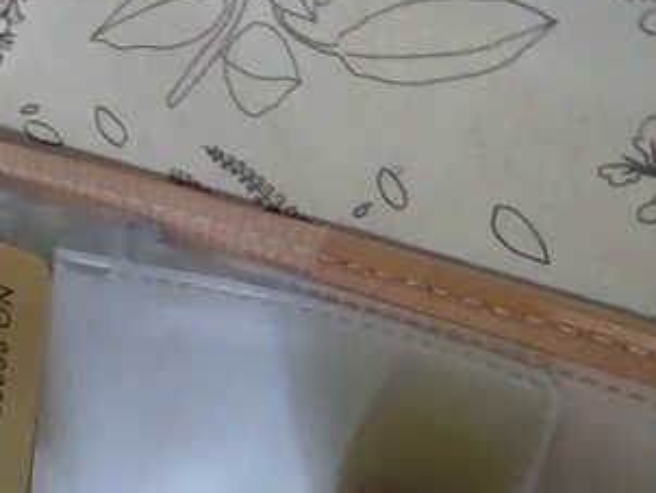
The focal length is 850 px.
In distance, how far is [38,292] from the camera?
98 millimetres

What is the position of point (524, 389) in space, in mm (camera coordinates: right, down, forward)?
(19, 14, 88)

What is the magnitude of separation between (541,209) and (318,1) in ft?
0.100

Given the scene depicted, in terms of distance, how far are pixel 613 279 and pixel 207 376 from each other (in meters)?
0.043

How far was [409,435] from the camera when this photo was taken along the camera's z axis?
3.61 inches

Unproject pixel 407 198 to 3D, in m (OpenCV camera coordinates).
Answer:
(0.008, -0.005, 0.089)

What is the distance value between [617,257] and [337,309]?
0.027m

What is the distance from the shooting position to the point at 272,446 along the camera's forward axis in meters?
0.096

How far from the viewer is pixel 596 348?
8.6 centimetres

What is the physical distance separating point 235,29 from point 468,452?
5.1cm

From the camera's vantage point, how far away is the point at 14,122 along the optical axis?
104 millimetres

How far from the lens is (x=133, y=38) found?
3.75 inches

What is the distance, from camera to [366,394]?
0.092m

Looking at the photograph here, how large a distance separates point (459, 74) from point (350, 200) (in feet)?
0.056

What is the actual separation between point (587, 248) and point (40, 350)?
2.44 inches

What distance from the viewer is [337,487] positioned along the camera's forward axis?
9.5 cm

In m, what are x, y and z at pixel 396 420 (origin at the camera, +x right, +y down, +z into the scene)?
(0.007, 0.018, 0.092)

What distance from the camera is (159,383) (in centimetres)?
9.7
